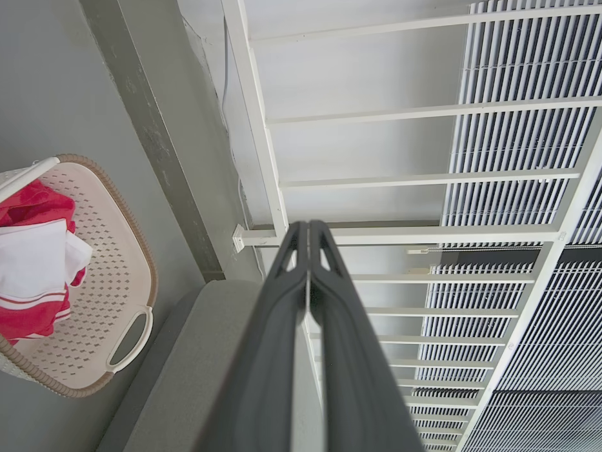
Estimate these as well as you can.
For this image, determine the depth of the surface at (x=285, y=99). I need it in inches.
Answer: 39.7
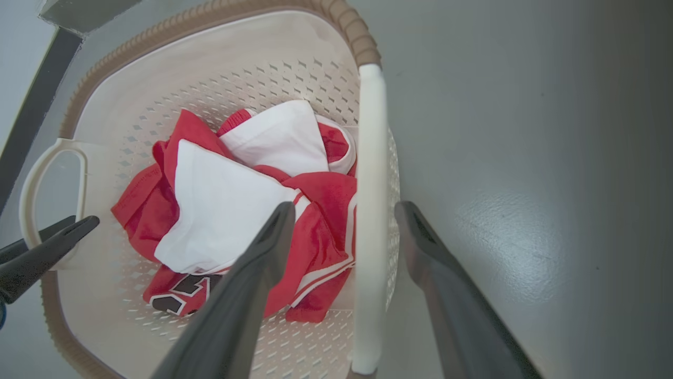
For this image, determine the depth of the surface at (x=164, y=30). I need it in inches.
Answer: 6.9
